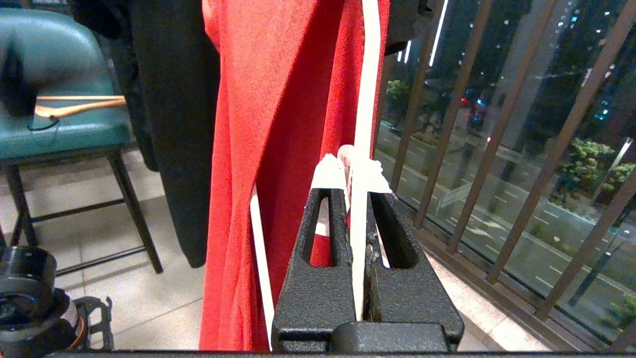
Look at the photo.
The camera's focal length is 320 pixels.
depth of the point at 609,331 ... 0.682 meters
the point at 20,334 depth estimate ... 0.405 meters
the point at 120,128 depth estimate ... 0.921 meters
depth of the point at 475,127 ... 0.838 meters
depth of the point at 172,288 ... 1.181 meters
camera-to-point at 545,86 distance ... 0.689 meters
